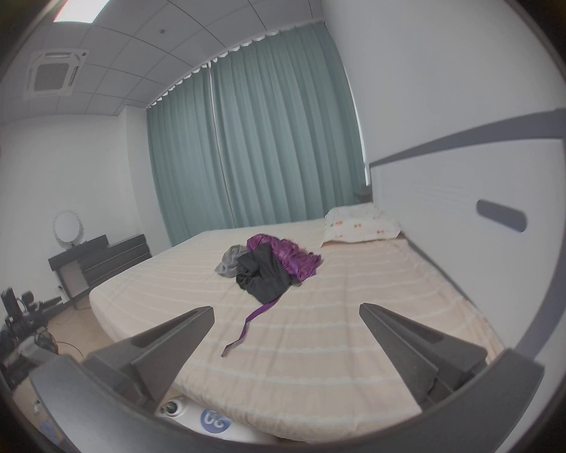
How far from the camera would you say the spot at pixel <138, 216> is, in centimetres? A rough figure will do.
around 216 centimetres
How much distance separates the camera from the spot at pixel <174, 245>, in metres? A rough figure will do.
around 2.70 metres
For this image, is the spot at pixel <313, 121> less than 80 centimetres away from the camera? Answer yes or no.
no
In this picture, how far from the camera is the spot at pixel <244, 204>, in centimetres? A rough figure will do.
around 205 centimetres
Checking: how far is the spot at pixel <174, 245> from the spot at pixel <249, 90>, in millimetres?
around 2861 millimetres
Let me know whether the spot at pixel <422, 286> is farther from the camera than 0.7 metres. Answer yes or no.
no
